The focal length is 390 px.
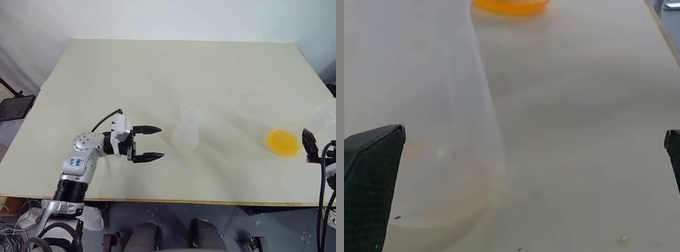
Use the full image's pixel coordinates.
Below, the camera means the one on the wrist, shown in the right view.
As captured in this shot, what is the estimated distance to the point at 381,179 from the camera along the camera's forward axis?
0.085 metres

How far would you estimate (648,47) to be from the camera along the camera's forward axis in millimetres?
418

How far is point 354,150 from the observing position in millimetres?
77

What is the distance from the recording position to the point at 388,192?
9.0 cm

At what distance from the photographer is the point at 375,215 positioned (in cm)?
8.0

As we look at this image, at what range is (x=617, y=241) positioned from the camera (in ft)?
0.652

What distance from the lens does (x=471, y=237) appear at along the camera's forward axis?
0.636 ft

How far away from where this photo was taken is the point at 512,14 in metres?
0.465
